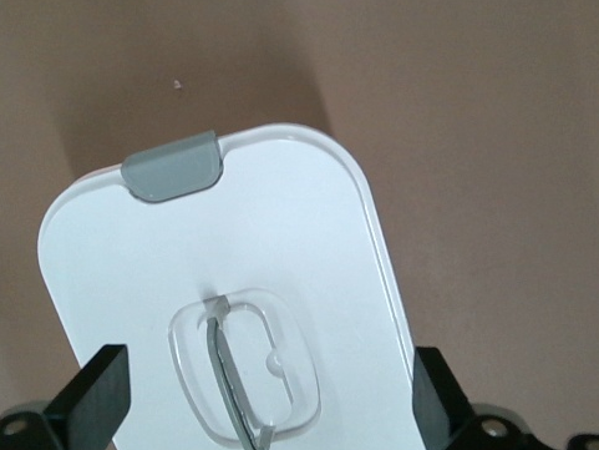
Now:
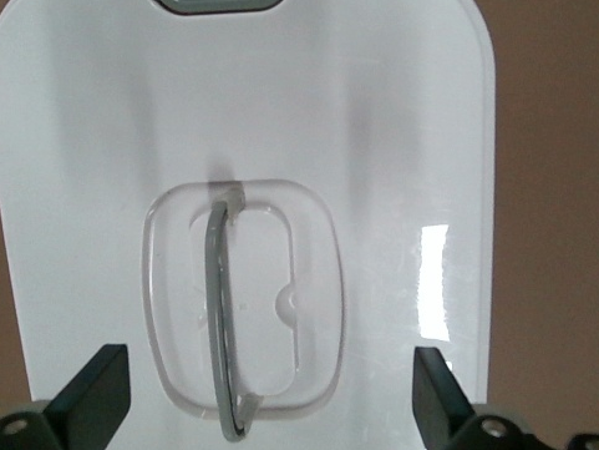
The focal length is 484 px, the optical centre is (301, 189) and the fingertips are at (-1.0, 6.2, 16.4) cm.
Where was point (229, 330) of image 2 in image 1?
[240, 389]
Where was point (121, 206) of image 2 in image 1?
[150, 327]
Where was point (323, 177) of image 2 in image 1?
[275, 281]
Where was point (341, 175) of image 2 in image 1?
[287, 276]
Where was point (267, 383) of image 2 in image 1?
[276, 416]
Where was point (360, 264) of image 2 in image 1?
[314, 328]
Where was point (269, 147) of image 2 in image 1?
[235, 270]
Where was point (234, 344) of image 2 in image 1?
[246, 397]
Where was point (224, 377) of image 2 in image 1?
[237, 416]
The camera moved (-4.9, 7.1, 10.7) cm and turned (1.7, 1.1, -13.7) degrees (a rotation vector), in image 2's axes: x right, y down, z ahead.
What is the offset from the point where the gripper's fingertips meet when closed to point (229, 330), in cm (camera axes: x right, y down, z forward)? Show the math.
Same point in image 1: (240, 389)
Lens distortion: small
Corrected for the turn = (240, 389) rotated by (-1.7, -1.1, 13.7) degrees = (182, 385)
Disparity in y = 385 − 330 = 55 px
Pixels from centre = 385 − 189 = 196 px
Depth = (focal length × move down − pixels from centre × move ahead) ÷ disparity = (484 × 7.1 − 196 × 10.7) ÷ 55 = (3436.4 − 2097.2) ÷ 55 = 1339.2 ÷ 55 = 24.3 cm
Right of the camera = (x − centre x) × depth ÷ focal length = (229 − 301) × 24.3 ÷ 484 = -3.6 cm
Down from the camera = (y − centre y) × depth ÷ focal length = (330 − 189) × 24.3 ÷ 484 = 7.1 cm
From the fingertips = (right, down, depth) − fingertips = (-3.6, 7.1, 24.3) − (-1.0, 6.2, 16.4) = (-2.6, 0.9, 7.9) cm
Between the fingers? no
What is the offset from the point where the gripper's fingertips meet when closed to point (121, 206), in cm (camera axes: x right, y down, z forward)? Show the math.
Same point in image 1: (150, 327)
Lens distortion: small
Corrected for the turn = (150, 327) rotated by (-1.7, -1.1, 13.7) degrees = (108, 302)
Disparity in y = 302 − 206 = 96 px
Pixels from centre = 302 − 189 = 113 px
Depth = (focal length × move down − pixels from centre × move ahead) ÷ disparity = (484 × 7.1 − 113 × 10.7) ÷ 96 = (3436.4 − 1209.1) ÷ 96 = 2227.3 ÷ 96 = 23.2 cm
Right of the camera = (x − centre x) × depth ÷ focal length = (121 − 301) × 23.2 ÷ 484 = -8.6 cm
Down from the camera = (y − centre y) × depth ÷ focal length = (206 − 189) × 23.2 ÷ 484 = 0.8 cm
From the fingertips = (right, down, depth) − fingertips = (-8.6, 0.8, 23.2) − (-1.0, 6.2, 16.4) = (-7.6, -5.4, 6.8) cm
Between the fingers? no
